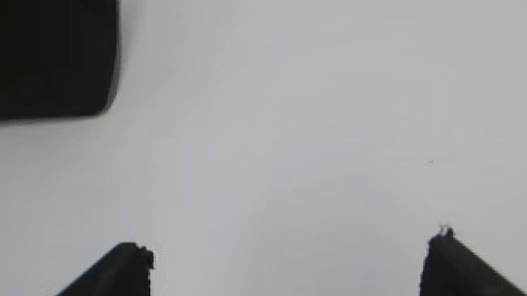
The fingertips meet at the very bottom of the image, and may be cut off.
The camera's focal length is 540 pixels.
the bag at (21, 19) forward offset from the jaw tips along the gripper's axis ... 0.239 metres
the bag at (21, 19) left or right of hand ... left
